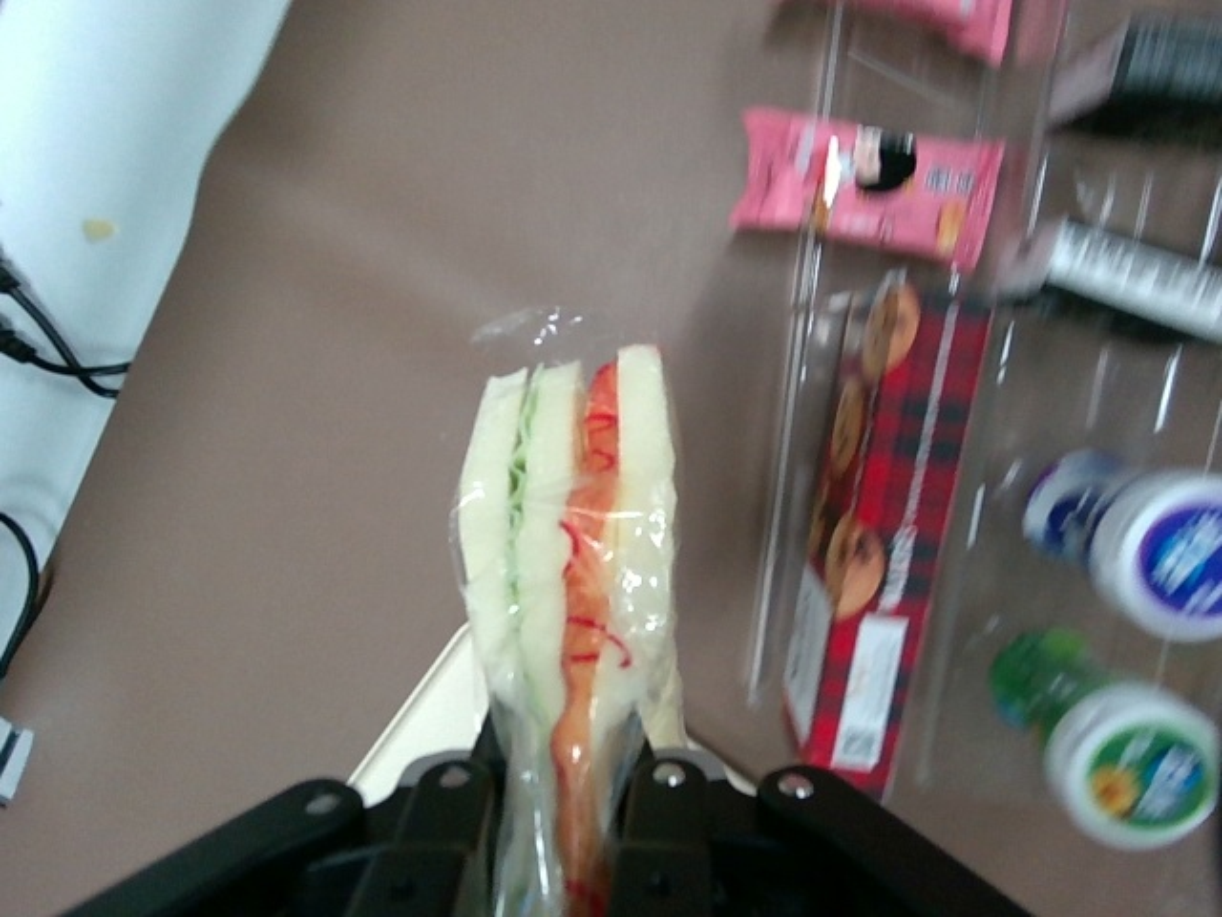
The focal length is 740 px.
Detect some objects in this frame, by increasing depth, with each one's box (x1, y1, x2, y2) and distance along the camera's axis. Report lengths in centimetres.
red plaid cookie box: [785, 277, 991, 797], 30.8 cm
pink snack package: [731, 109, 1004, 273], 34.1 cm
clear plastic tray: [722, 0, 1222, 917], 39.5 cm

